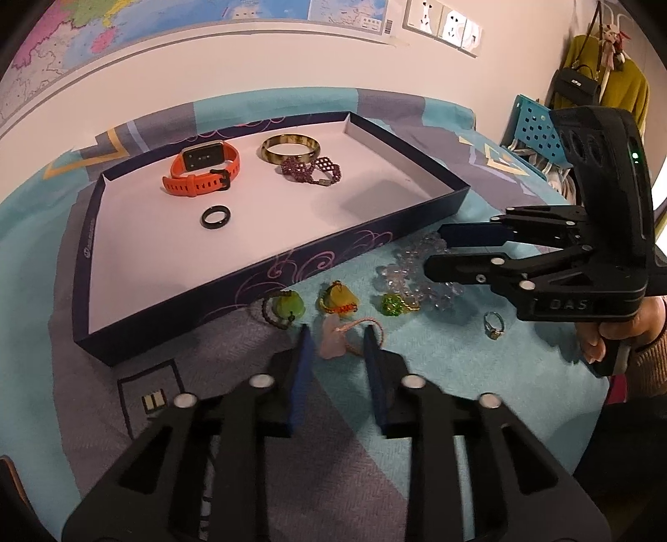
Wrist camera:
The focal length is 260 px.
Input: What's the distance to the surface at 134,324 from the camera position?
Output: 8.9 cm
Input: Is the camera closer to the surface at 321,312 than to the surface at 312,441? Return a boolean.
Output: false
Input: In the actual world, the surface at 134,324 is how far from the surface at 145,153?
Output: 18.8 cm
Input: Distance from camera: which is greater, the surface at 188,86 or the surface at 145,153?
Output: the surface at 188,86
